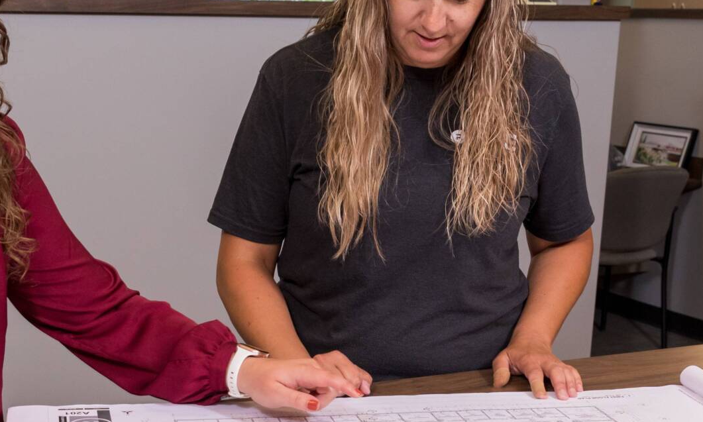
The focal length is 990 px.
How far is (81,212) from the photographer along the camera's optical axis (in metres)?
2.49

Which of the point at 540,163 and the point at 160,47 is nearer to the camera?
the point at 540,163

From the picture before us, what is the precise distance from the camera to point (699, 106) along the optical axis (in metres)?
4.28

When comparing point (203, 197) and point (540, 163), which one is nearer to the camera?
point (540, 163)

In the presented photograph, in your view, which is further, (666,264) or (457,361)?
(666,264)

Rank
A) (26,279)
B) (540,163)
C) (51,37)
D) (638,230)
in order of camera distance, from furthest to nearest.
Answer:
(638,230), (51,37), (540,163), (26,279)

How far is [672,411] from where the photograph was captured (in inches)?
49.8

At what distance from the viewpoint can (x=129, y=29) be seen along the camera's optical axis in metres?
2.42

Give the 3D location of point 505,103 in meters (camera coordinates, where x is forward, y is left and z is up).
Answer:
(1.47, -0.22, 0.16)

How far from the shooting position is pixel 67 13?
7.67 ft

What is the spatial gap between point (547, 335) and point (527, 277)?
188mm

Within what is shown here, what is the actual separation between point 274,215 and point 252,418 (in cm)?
41

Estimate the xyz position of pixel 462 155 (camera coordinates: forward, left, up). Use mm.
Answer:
(1442, -158, 81)

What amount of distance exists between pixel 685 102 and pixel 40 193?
360 centimetres

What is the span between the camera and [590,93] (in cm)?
299

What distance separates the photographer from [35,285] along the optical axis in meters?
1.25

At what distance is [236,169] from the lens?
1497 mm

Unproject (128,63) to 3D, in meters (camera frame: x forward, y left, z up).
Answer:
(2.44, 0.56, 0.37)

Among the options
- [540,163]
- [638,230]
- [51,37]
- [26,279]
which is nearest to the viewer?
[26,279]

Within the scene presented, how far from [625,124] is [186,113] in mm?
2727

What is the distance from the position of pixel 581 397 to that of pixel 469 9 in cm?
53

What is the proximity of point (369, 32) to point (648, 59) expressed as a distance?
3.37m

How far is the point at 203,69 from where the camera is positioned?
2.53 m
